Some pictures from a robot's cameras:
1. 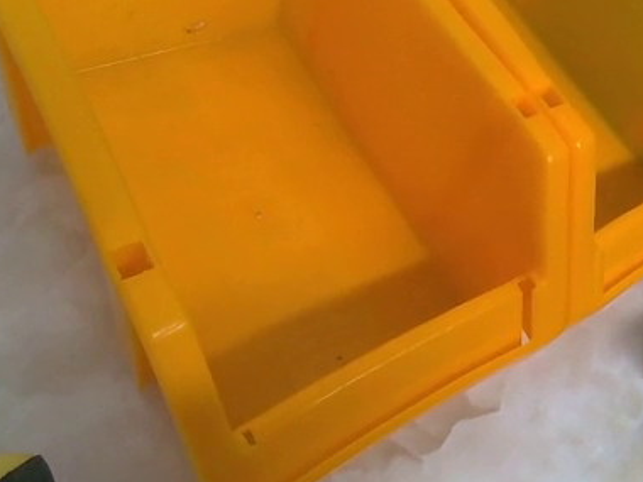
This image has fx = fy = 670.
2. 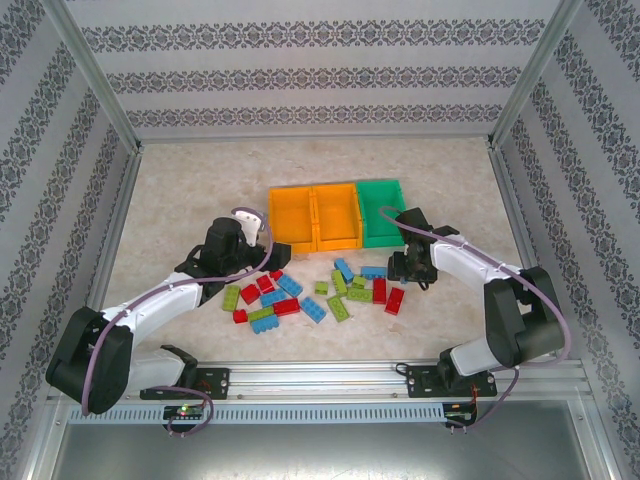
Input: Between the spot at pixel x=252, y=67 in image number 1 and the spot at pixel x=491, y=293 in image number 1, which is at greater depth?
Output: The spot at pixel x=252, y=67 in image number 1
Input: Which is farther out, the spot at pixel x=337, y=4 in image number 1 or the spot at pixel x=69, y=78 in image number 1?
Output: The spot at pixel x=337, y=4 in image number 1
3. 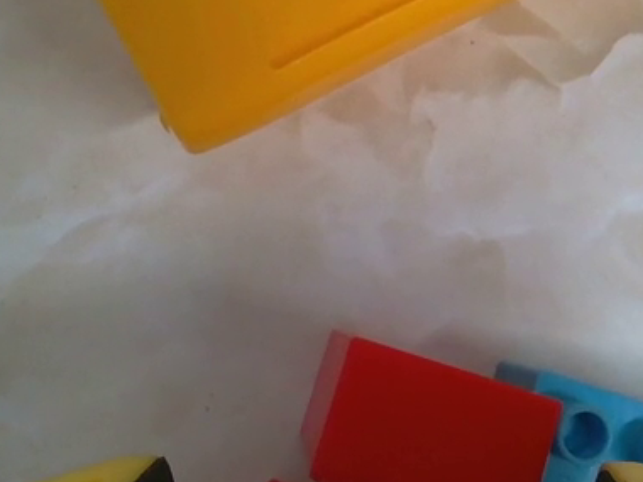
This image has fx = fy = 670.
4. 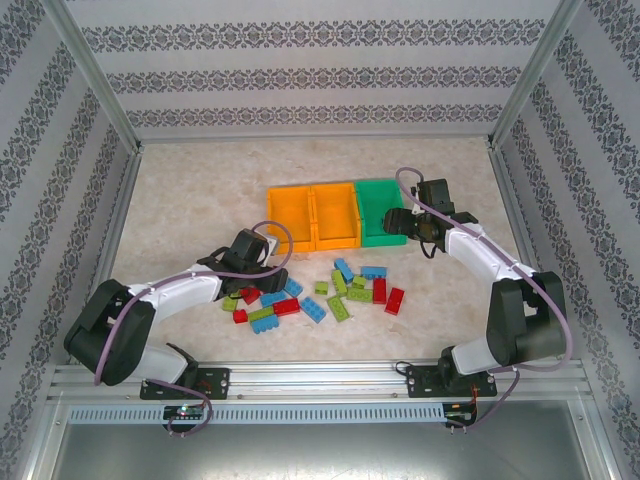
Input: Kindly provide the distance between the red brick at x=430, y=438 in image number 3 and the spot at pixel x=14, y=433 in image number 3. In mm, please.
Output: Approximately 71 millimeters
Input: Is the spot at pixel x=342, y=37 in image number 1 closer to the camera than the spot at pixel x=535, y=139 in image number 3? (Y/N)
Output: N
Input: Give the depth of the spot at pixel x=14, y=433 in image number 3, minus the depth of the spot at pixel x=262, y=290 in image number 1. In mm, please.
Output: -111 millimeters
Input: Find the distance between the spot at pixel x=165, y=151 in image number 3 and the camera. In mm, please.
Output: Approximately 121 millimeters
